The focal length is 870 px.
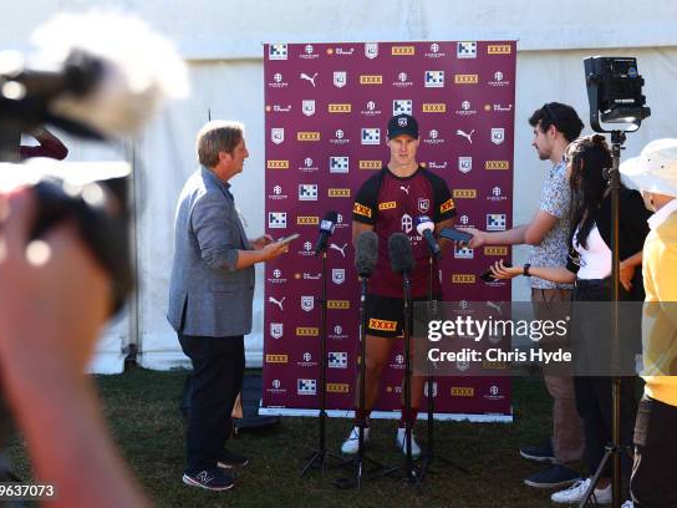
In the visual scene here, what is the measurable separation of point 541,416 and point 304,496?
208cm

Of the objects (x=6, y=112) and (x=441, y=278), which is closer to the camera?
(x=6, y=112)

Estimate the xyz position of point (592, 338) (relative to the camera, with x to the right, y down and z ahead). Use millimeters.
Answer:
(1197, 395, 4093)

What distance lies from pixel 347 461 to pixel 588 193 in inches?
76.0

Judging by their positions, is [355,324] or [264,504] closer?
[264,504]

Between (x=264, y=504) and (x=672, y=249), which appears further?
(x=264, y=504)

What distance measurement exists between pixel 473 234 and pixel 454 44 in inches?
53.1

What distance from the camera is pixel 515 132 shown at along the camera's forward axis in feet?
21.7

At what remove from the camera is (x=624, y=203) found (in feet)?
13.1

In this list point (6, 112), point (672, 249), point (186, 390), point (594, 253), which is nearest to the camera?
point (6, 112)

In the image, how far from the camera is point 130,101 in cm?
80

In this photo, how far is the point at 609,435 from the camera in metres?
4.15

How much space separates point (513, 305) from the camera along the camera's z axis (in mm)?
6187

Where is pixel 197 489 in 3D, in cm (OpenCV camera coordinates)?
(-72, 120, 443)

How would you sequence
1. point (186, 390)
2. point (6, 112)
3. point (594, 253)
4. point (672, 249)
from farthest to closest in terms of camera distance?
point (186, 390)
point (594, 253)
point (672, 249)
point (6, 112)

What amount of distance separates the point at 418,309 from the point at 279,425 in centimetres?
123

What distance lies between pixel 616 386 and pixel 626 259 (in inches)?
26.1

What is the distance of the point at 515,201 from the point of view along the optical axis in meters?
6.72

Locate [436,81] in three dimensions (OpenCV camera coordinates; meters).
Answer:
(0.62, -1.09, 5.53)

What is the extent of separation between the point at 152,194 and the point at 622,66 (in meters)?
3.97

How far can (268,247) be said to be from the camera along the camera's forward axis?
454cm

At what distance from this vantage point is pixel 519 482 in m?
4.60

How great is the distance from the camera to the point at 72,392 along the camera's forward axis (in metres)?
0.69
